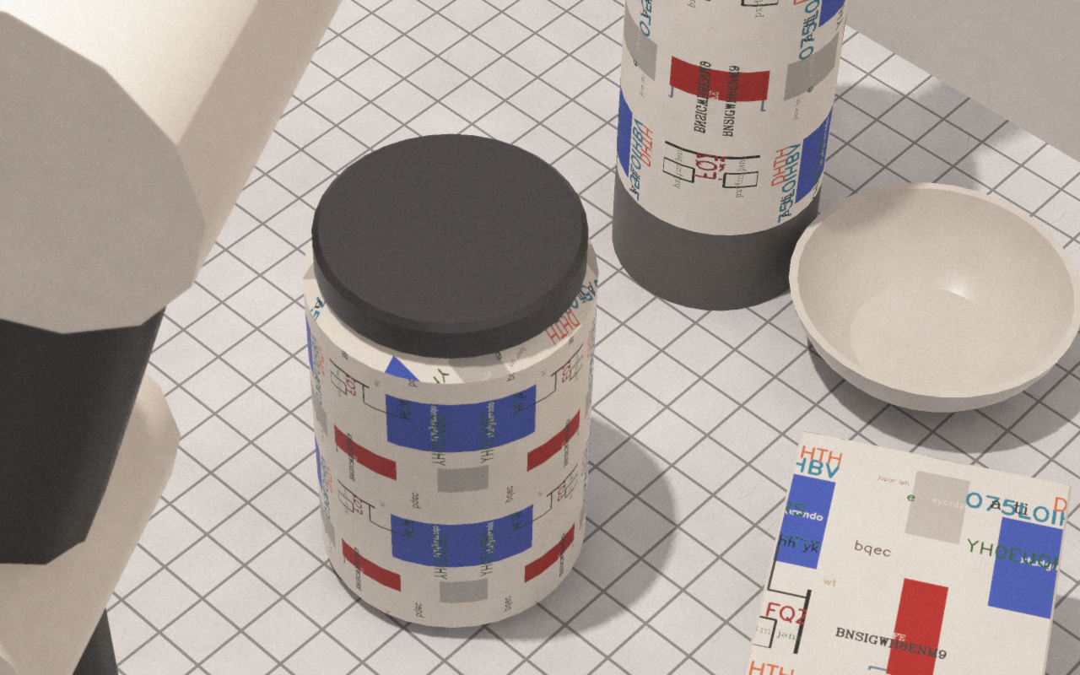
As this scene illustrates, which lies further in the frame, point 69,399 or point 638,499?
point 638,499

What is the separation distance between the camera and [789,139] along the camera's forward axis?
865 millimetres

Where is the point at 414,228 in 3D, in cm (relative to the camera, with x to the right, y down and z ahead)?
(-3.7, -3.2, 74.2)

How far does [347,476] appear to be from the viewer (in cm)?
78.2

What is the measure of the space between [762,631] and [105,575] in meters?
0.223

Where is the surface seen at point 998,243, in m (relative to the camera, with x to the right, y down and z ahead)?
(0.168, -0.034, 0.920)

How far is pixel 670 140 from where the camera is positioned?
0.867 m

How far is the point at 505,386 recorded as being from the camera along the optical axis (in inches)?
28.90

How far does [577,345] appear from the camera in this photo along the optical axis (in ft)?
2.455

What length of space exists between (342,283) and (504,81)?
0.293 m

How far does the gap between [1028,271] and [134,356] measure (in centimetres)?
46.4

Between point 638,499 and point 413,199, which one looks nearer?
point 413,199

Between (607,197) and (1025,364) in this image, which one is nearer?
(1025,364)

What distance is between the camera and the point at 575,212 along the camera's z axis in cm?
74.7

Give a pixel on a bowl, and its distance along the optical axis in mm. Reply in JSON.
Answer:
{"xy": [934, 295], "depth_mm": 924}

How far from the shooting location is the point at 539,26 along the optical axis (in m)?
1.025

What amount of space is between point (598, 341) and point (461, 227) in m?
0.178

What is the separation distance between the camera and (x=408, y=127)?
0.984 metres
